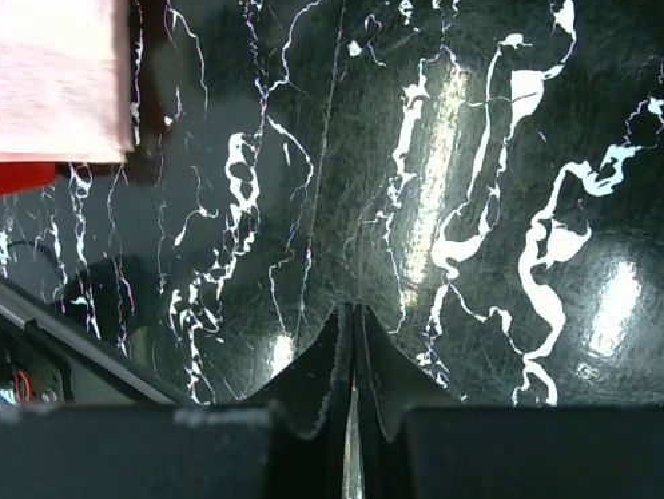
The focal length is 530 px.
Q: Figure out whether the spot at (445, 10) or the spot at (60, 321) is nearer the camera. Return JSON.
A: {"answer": "spot at (445, 10)"}
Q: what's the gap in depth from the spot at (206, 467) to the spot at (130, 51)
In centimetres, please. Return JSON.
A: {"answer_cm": 29}
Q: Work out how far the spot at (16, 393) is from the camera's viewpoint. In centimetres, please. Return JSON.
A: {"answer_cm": 54}
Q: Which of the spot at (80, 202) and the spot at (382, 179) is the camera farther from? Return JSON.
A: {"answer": "spot at (80, 202)"}
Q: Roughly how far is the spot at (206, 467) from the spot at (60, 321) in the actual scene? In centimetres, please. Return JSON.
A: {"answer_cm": 49}
